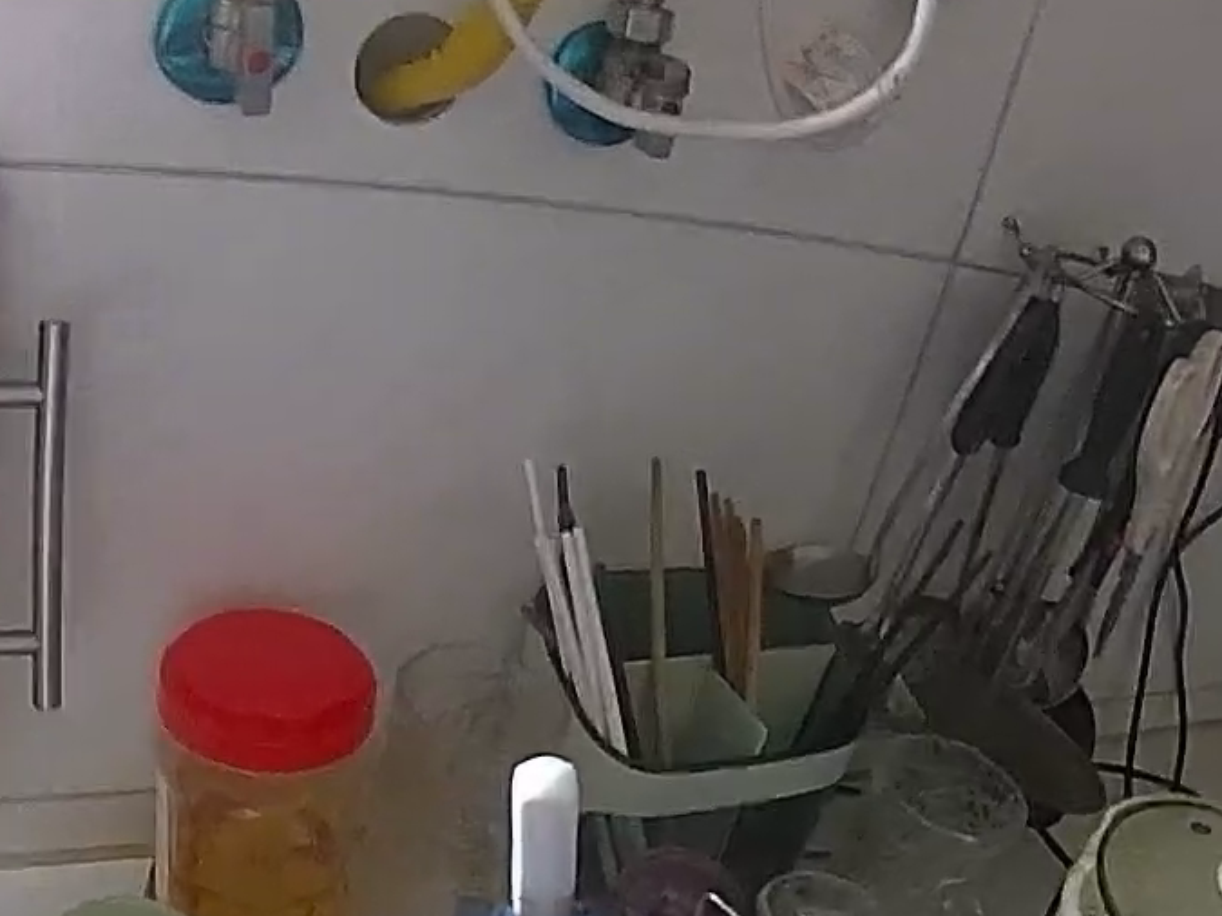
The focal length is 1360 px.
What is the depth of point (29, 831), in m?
0.626
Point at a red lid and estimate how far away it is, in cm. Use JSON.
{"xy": [257, 685], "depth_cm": 54.1}
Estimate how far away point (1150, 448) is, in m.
0.597
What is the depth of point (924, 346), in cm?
67.8
